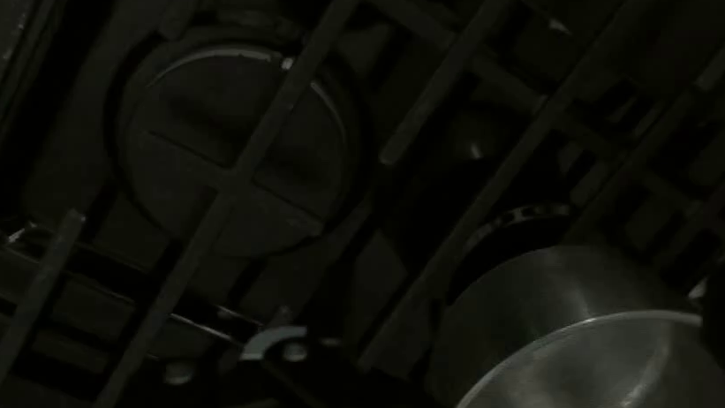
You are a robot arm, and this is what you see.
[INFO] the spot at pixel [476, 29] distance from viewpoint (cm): 26.5
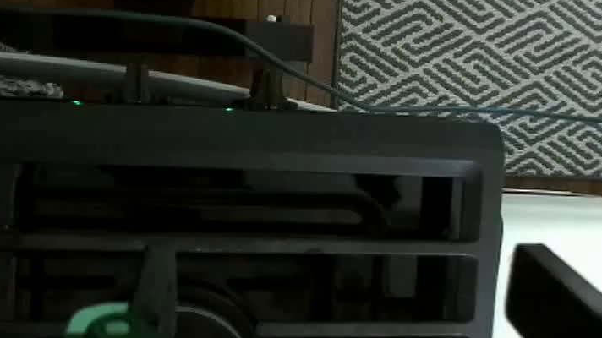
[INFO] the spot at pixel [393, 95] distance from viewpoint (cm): 135.5
